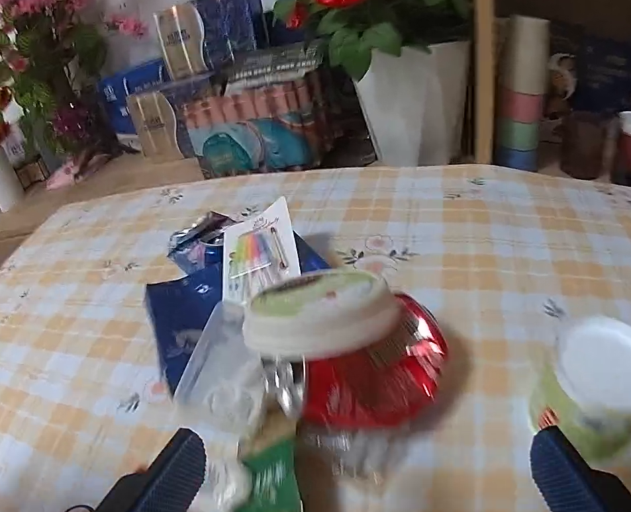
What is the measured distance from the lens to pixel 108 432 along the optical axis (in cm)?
26.3

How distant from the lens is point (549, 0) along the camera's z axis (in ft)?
1.875

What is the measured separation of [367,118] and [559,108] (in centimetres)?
34.0

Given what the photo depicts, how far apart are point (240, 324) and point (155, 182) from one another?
1.924 ft

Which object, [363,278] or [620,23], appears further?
[620,23]

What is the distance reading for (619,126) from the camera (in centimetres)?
44.9

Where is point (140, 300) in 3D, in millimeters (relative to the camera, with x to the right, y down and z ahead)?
(-180, 40, 391)

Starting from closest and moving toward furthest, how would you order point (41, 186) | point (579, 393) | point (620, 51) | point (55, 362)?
1. point (579, 393)
2. point (55, 362)
3. point (620, 51)
4. point (41, 186)

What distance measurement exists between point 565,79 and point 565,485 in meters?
0.695

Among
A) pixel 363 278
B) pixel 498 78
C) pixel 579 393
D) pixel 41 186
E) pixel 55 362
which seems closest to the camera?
pixel 579 393

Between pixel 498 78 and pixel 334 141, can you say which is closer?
pixel 498 78

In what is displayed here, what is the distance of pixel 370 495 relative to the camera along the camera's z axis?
0.647ft

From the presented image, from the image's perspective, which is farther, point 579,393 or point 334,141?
point 334,141

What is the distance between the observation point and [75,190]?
89.0 centimetres

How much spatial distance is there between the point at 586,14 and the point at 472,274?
25.86 inches

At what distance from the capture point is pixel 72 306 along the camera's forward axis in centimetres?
41.3

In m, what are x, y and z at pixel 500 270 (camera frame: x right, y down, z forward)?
(0.160, 0.009, 0.330)

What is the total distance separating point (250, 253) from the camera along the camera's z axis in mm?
345

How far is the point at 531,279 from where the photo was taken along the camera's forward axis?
0.315 m

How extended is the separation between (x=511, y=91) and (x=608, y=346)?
387mm

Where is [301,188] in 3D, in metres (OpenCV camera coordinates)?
(-0.019, -0.086, 0.518)

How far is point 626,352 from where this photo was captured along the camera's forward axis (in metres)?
0.184

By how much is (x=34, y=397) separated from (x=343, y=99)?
2.081 feet
